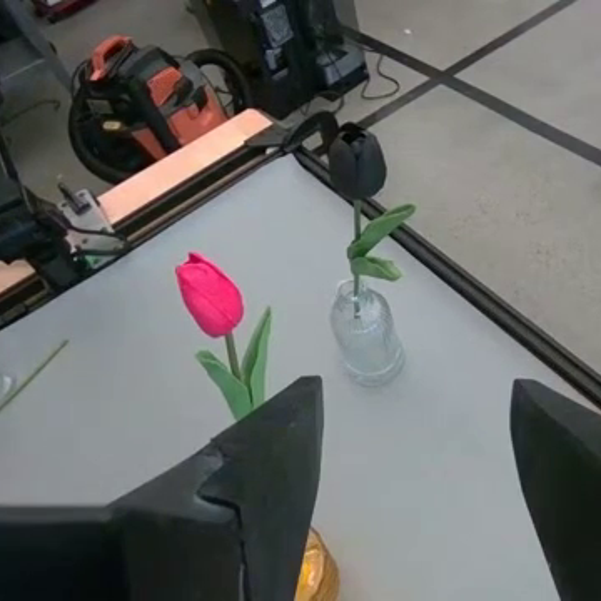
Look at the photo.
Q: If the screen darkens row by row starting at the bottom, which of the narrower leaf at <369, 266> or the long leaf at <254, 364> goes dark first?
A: the long leaf
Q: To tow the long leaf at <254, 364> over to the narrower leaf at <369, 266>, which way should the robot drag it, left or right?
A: right
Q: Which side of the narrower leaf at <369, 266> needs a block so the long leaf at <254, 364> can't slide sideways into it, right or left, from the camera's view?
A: left
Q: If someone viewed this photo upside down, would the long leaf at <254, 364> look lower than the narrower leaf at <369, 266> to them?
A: no
